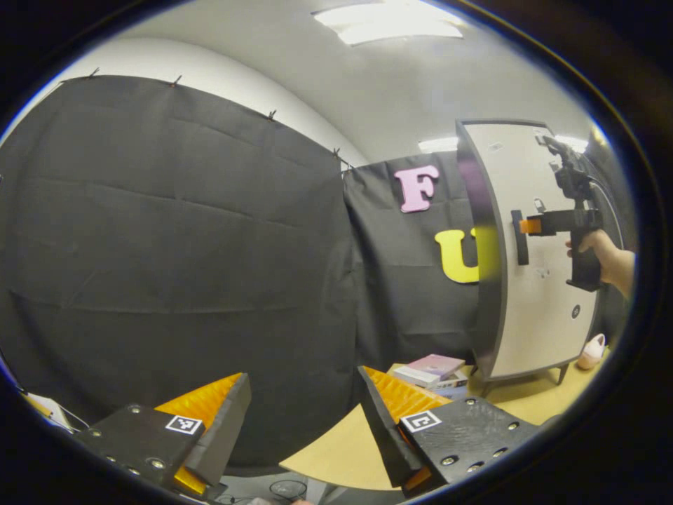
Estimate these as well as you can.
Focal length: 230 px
Looking through the camera, the spot at pixel column 335, row 105 is about 2112 mm away.
The spot at pixel column 218, row 320 sits 618 mm from the camera.
From where the picture was taken, the spot at pixel column 458, row 374 is about 598 mm away.
Along the camera's viewing axis, the spot at pixel column 367, row 125 is 2503 mm out.
The spot at pixel column 406, row 176 sits 1347 mm from the camera.
The distance between the lens and the spot at pixel column 422, row 283 is 1100 mm.
In this image, the depth of the spot at pixel column 132, row 182 is roughly 423 mm.
